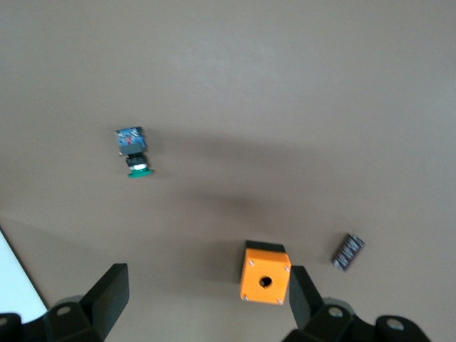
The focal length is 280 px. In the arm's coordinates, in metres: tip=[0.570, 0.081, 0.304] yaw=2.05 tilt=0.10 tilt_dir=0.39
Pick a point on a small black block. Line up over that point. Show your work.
Small black block: at (348, 251)
Where the gripper would land: (223, 167)
Offset right in the image: about 0.216 m
Offset up in the image: about -0.148 m
Image right, in the arm's axes = (cos(yaw), sin(yaw)) = (cos(2.05), sin(2.05)) = (-0.461, 0.887)
Image up, in the arm's axes = (-sin(yaw), cos(yaw)) = (-0.887, -0.461)
Move = offset right * image right + offset up * image up = 0.216 * (-0.461, 0.887) + (-0.148) * (-0.887, -0.461) = (0.032, 0.260) m
Goal = tip + move = (0.570, 0.081) + (0.032, 0.260) = (0.602, 0.341) m
Length of the move = sqrt(0.032^2 + 0.260^2) = 0.262 m
Lined up before moving (within 0.02 m)? 0.262 >= 0.02, so no
